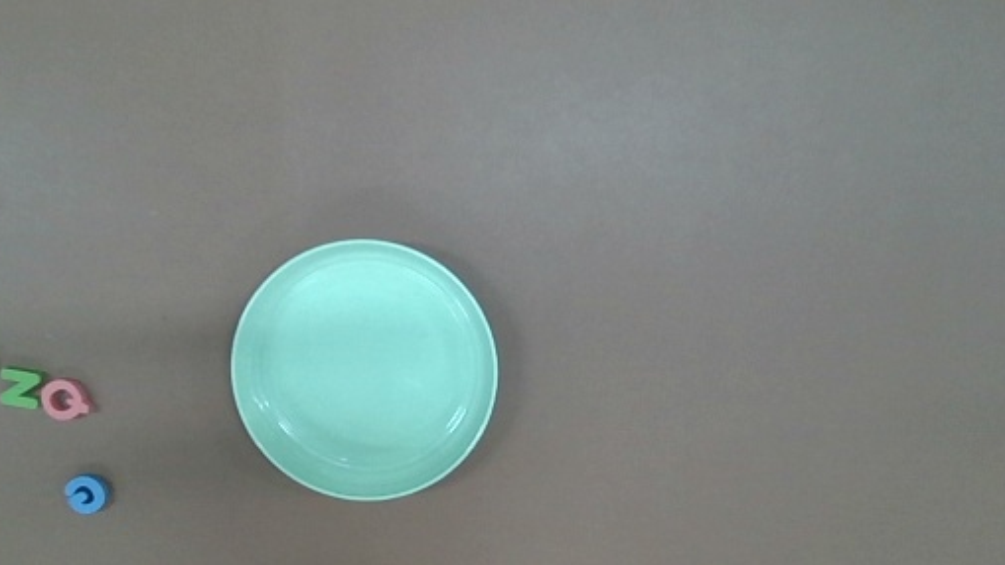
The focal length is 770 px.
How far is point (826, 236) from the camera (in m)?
0.566
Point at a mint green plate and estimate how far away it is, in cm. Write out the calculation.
Location: (362, 366)
Endpoints: (231, 369), (496, 369)
Apparent size = 496 - 231 = 265 px
Actual size ≈ 19.6 cm
Depth = focal length × actual size / apparent size = 770 × 19.6 / 265 = 57.0 cm
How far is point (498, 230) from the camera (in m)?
0.571
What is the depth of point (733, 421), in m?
0.593
